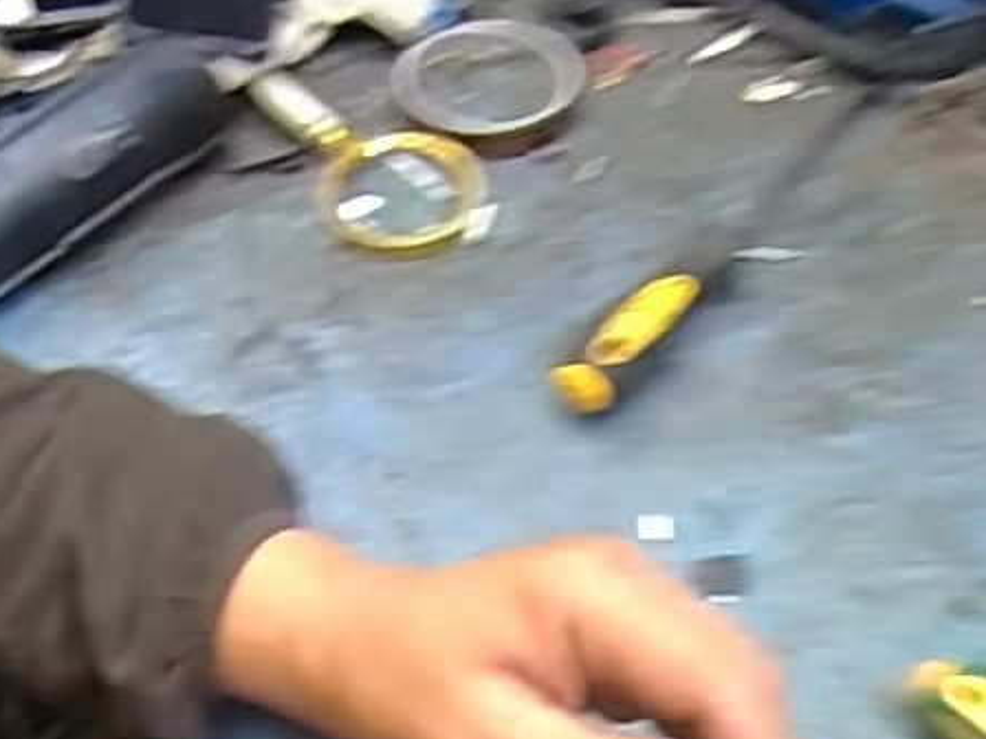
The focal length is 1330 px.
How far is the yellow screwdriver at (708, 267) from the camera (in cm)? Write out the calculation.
Edges: (560, 407), (881, 87)
True size across the view: about 19.4 cm
Apparent size = sqrt((881 - 560)^2 + (407 - 87)^2) = 453 px
Depth = focal length * true size / apparent size = 1330 * 19.4 / 453 = 57.0 cm
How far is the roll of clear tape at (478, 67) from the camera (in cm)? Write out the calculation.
Edges: (388, 78), (587, 78)
True size across the view: about 9.8 cm
Apparent size = 587 - 388 = 199 px
Depth = focal length * true size / apparent size = 1330 * 9.8 / 199 = 65.5 cm
